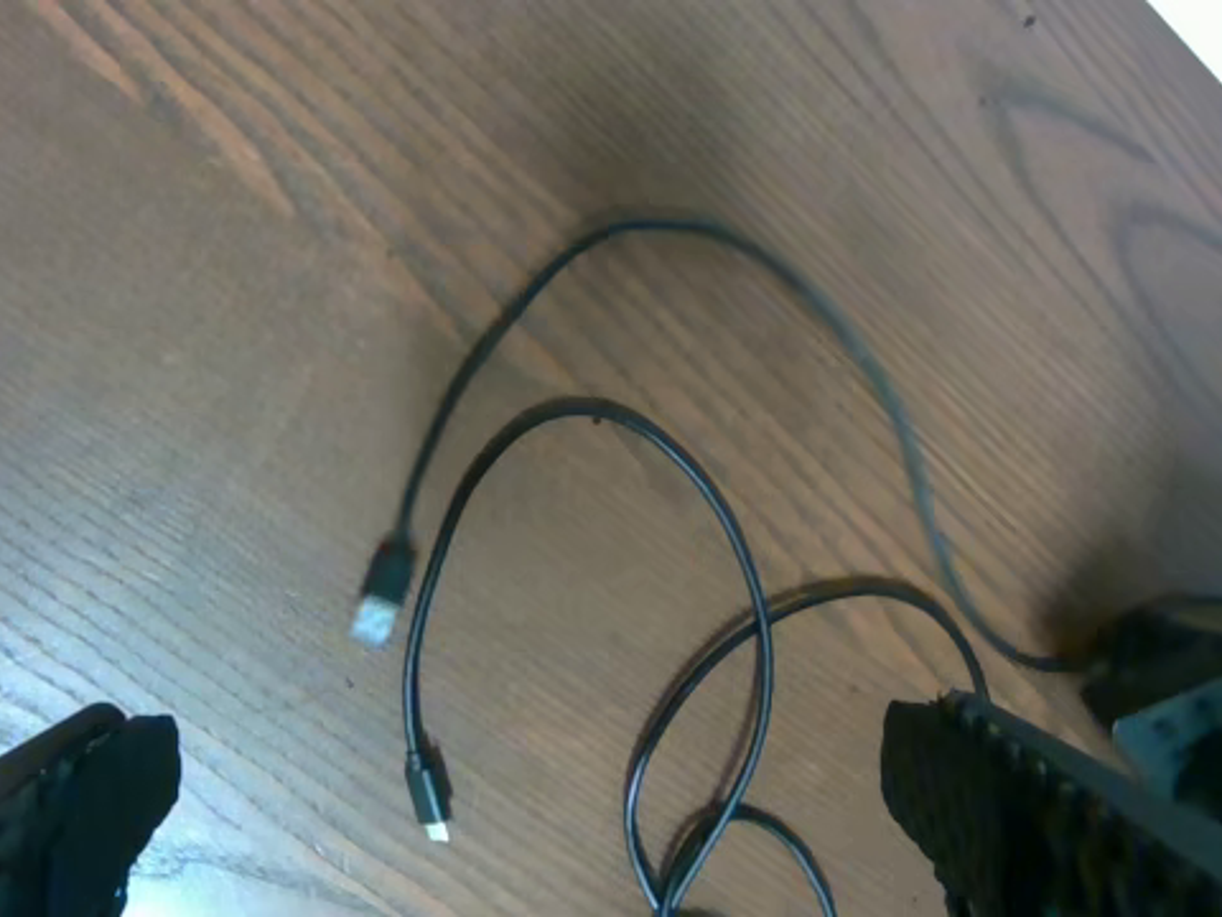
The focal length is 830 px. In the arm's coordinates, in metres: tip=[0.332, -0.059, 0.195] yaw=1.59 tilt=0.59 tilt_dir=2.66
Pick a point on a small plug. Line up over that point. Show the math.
Small plug: at (388, 576)
Where the gripper would land: (350, 583)
Error right in the image ≈ 0.013 m
Error up in the image ≈ 0.003 m
Image right, in the arm's axes = (cos(yaw), sin(yaw)) = (cos(1.59), sin(1.59)) = (-0.019, 1.000)
Image up, in the arm's axes = (-sin(yaw), cos(yaw)) = (-1.000, -0.019)
Move = error right * image right + error up * image up = 0.013 * (-0.019, 1.000) + 0.003 * (-1.000, -0.019) = (-0.003, 0.013) m
New position = tip + move = (0.332, -0.059) + (-0.003, 0.013) = (0.329, -0.046) m
Distance to move = sqrt((-0.003)^2 + 0.013^2) = 0.013 m
Lined up before moving (within 0.02 m)? 0.013 < 0.02, so yes
